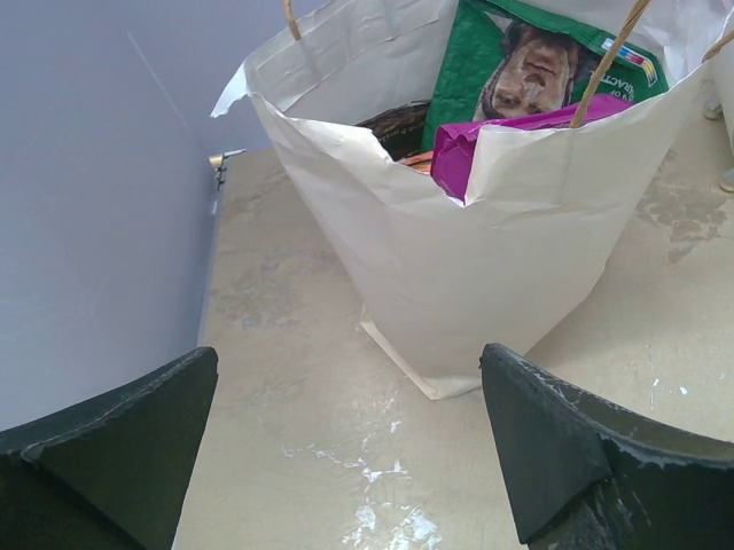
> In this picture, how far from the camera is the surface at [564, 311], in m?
Approximately 0.383 meters.
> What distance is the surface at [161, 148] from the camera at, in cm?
Roughly 59.5 centimeters from the viewpoint.
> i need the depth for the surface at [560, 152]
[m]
Maybe 0.207 meters.
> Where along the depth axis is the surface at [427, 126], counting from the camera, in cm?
Around 38.8 centimeters.
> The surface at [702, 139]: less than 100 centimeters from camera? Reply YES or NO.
YES
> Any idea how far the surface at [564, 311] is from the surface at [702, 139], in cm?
approx 35.7 centimeters
